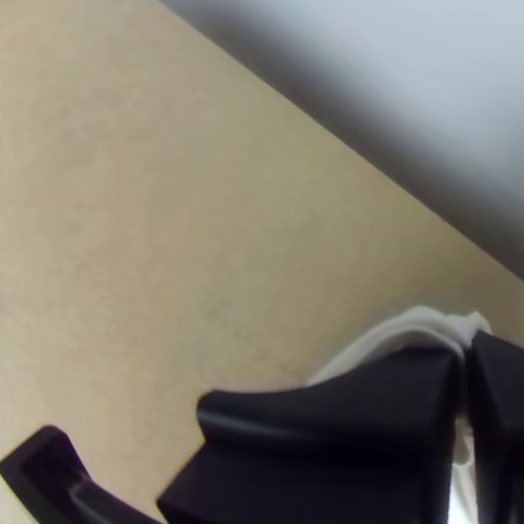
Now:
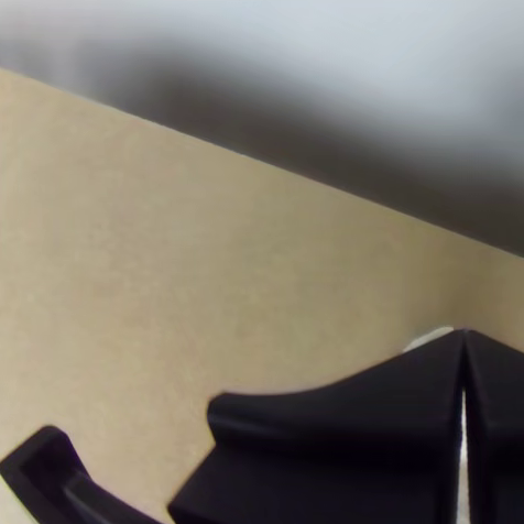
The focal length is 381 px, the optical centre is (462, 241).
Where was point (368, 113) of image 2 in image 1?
[381, 106]
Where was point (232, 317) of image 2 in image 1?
[233, 195]
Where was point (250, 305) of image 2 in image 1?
[249, 192]
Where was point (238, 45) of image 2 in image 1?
[290, 16]
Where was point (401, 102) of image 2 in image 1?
[412, 104]
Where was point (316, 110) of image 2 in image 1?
[339, 92]
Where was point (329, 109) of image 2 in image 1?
[350, 94]
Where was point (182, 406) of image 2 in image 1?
[171, 241]
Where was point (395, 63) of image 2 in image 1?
[416, 68]
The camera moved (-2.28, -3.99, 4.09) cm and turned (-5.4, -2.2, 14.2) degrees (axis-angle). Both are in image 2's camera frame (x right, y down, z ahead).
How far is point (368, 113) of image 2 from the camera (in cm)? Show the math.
Same point in image 1: (381, 106)
Lens distortion: too large to triangulate
Estimated depth: about 37.7 cm
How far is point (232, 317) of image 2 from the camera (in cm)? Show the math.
Same point in image 1: (233, 195)
Lens distortion: too large to triangulate
Estimated depth: about 12.6 cm
